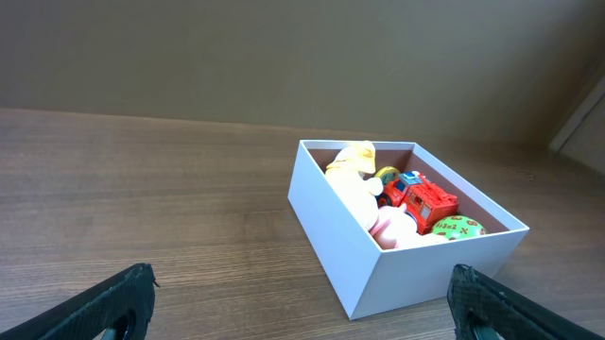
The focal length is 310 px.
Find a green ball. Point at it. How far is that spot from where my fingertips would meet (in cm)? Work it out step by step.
Where the fingertips would meet: pixel (300, 279), depth ≈ 9.5 cm
Green ball: pixel (457, 227), depth ≈ 33.4 cm
Ahead = object depth − fingertip depth = 33.4 − 9.5 = 23.9 cm
Right of the fingertips ≈ 16.8 cm
Down from the fingertips ≈ 2.8 cm
Total distance = √(ahead² + right² + down²) = √(23.9² + 16.8² + 2.8²) = 29.3 cm
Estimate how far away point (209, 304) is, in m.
0.27
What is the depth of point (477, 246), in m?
0.29
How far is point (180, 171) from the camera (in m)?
0.44
